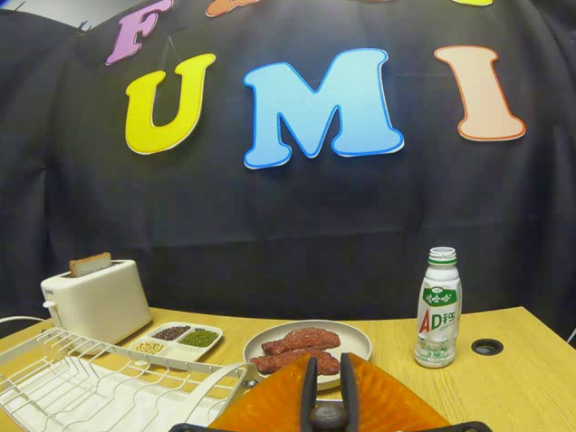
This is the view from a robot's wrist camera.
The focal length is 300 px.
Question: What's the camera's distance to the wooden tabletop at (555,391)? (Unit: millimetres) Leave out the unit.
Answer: 182

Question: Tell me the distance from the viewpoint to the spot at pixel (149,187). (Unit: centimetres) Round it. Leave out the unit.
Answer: 70

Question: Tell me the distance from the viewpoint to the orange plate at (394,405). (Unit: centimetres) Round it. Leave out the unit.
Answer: 7

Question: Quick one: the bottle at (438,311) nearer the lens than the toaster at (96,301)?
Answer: yes

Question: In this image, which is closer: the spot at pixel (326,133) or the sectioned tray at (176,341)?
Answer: sectioned tray at (176,341)

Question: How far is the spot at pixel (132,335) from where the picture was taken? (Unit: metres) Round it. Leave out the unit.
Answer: 0.52

